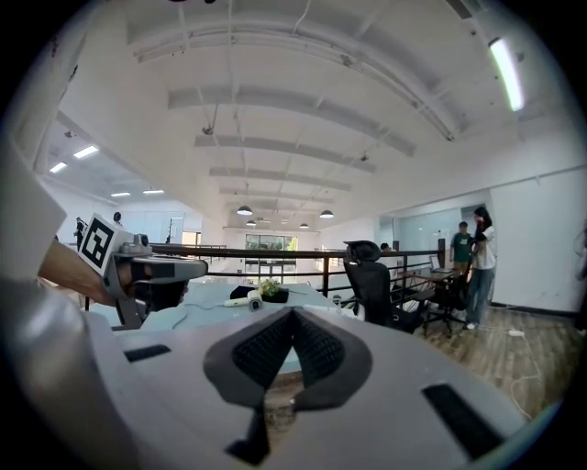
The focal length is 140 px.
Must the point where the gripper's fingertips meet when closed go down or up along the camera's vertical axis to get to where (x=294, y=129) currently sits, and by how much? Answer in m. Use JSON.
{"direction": "up", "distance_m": 2.598}

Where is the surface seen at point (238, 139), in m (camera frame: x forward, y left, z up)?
(2.961, 1.455, 2.494)

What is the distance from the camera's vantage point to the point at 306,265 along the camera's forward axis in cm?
713.9

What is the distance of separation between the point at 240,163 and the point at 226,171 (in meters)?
0.654

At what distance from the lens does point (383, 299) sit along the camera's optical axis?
0.784 meters

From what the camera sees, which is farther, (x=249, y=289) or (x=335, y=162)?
(x=335, y=162)

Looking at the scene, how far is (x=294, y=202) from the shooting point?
21.675 feet

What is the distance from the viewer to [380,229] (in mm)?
4757

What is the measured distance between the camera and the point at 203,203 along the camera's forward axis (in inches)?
177.25

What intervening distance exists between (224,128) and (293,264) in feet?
21.731

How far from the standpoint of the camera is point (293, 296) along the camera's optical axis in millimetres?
828

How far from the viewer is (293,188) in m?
5.518

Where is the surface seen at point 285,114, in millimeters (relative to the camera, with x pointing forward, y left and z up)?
(2341, 214, 2565)

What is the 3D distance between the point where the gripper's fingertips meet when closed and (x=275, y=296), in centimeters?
74.8

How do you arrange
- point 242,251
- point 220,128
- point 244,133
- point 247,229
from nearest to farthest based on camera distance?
point 242,251, point 220,128, point 244,133, point 247,229

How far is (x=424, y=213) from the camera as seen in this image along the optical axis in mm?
3791

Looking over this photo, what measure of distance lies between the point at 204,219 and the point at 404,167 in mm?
7085

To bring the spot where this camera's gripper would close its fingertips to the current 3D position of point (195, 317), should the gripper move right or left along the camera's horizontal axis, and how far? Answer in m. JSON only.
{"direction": "left", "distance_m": 0.402}

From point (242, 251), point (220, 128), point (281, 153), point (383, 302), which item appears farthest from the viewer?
point (281, 153)

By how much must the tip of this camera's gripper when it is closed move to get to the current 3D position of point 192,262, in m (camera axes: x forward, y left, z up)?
(0.054, 0.134, 0.017)

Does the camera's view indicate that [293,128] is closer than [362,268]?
No

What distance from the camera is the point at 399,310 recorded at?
3.542 feet

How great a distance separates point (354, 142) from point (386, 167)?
5.088ft

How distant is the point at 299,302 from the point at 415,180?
422.5 centimetres

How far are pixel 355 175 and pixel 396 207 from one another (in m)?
1.992

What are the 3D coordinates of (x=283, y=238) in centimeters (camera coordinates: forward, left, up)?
(679.6, 59.4, -7.8)

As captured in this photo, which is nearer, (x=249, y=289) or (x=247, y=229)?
(x=249, y=289)
